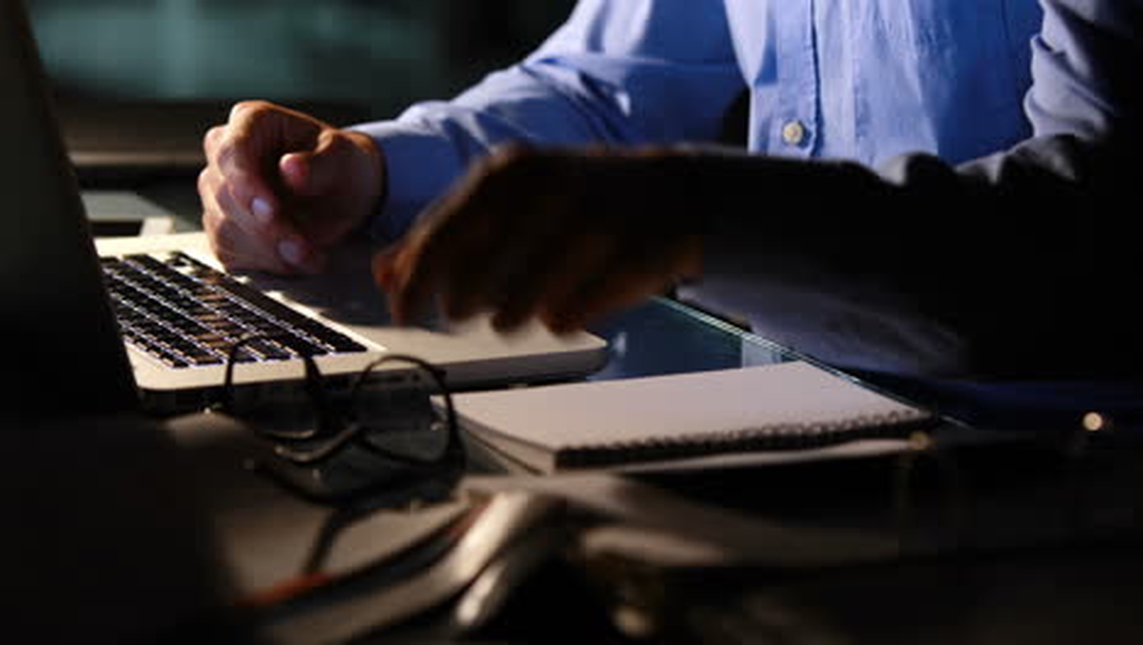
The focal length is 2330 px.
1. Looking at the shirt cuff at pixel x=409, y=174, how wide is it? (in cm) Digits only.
7.4
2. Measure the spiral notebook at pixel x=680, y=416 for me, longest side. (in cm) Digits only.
21.3
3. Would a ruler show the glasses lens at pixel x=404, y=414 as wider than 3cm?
yes
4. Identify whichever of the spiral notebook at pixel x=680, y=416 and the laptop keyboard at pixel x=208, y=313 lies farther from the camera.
laptop keyboard
